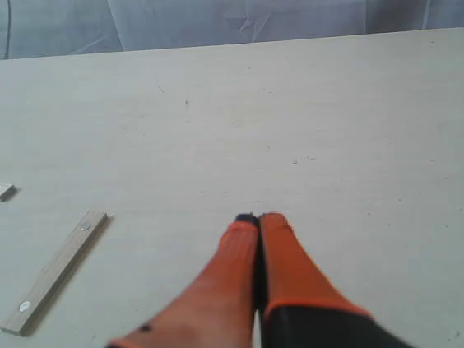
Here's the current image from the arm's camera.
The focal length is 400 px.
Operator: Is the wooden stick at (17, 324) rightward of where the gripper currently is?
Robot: nope
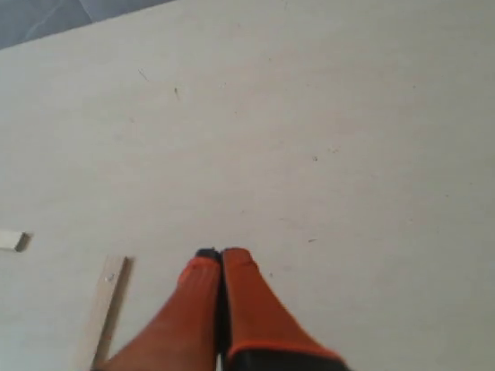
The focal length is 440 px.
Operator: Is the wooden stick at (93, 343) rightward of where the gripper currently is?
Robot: nope
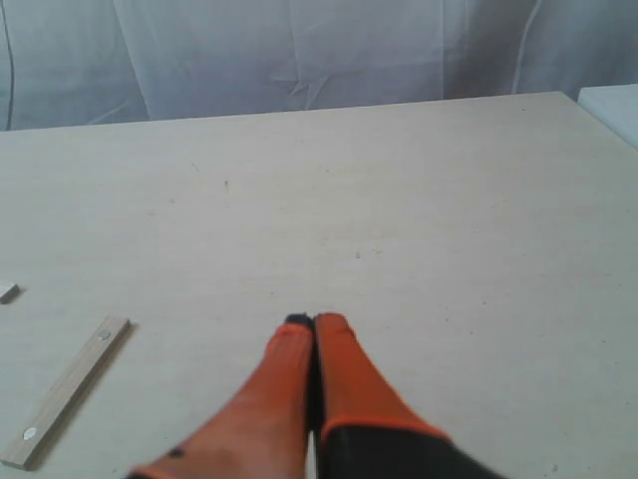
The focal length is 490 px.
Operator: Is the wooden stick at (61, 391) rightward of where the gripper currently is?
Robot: nope
